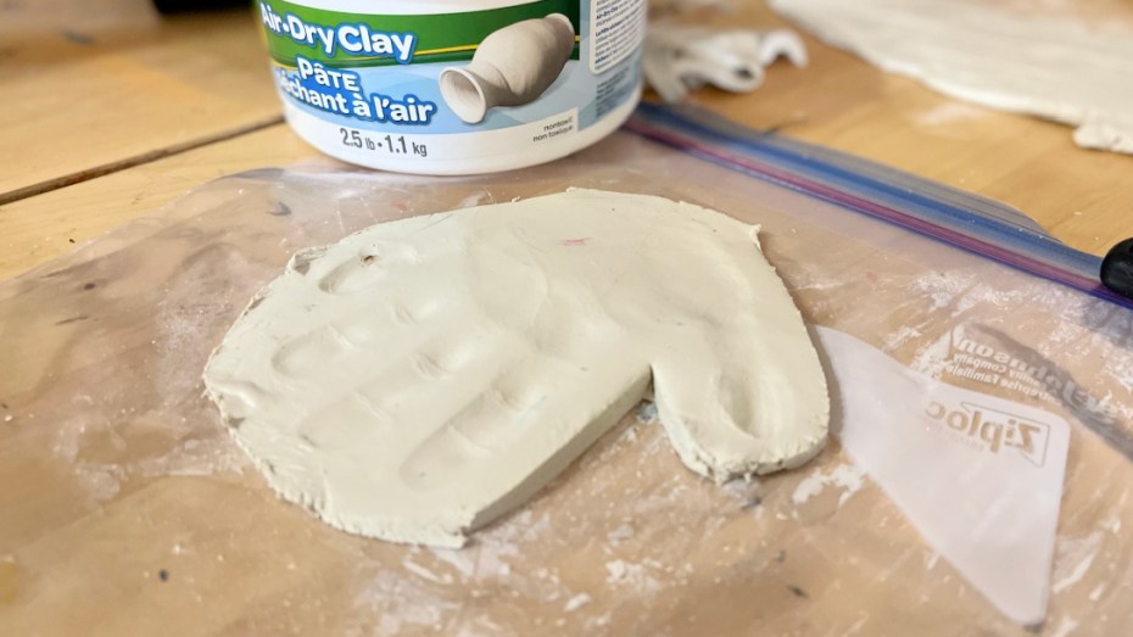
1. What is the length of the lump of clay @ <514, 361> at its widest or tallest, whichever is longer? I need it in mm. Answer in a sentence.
Lengthwise, the lump of clay @ <514, 361> comes in at around 162 mm.
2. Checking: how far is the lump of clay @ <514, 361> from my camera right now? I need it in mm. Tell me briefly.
The depth of the lump of clay @ <514, 361> is 345 mm.
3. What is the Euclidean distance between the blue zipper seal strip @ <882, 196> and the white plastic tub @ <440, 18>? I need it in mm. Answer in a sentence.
The real-world distance between the blue zipper seal strip @ <882, 196> and the white plastic tub @ <440, 18> is approximately 159 mm.
